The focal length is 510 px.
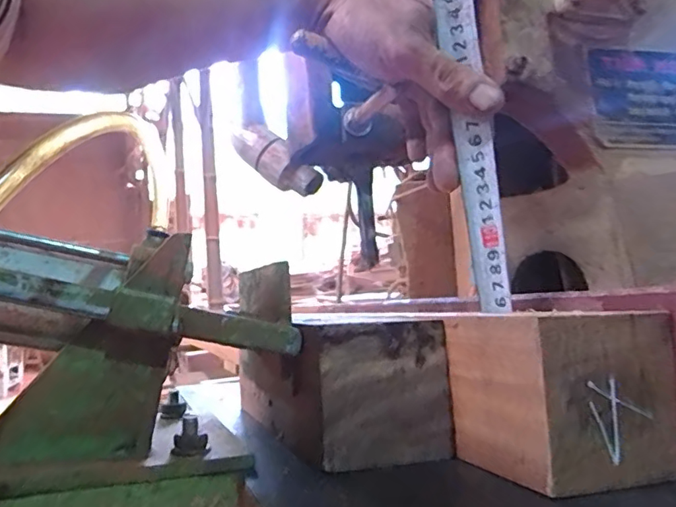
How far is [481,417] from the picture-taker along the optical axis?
26.9 cm

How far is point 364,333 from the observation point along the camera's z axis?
279 mm

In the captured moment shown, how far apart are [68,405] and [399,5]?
299 mm

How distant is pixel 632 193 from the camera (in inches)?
20.07

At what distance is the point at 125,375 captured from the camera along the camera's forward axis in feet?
0.86

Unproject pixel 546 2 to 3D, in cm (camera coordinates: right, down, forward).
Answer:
(17.5, -21.6, 48.0)

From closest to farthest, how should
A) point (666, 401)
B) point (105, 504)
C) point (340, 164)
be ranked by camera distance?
point (105, 504), point (666, 401), point (340, 164)

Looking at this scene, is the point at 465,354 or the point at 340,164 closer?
the point at 465,354

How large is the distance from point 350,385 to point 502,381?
0.236 feet

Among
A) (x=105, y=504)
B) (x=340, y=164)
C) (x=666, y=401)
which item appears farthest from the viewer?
(x=340, y=164)

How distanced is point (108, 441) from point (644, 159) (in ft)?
1.66

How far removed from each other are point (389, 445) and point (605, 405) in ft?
0.33

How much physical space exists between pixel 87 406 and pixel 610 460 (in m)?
0.25

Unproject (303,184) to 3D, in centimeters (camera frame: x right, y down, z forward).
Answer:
(-3.8, -6.9, 51.5)

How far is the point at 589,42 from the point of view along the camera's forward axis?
0.50 meters

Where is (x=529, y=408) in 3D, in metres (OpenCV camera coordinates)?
(0.082, 0.069, 0.242)

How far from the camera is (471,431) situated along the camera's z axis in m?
0.28

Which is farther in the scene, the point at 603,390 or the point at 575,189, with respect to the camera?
the point at 575,189

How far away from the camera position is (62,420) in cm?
24.9

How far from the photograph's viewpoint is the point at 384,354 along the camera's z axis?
281 mm

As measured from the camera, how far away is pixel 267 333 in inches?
11.01

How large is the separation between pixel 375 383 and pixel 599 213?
1.075 ft

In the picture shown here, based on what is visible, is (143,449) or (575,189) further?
(575,189)
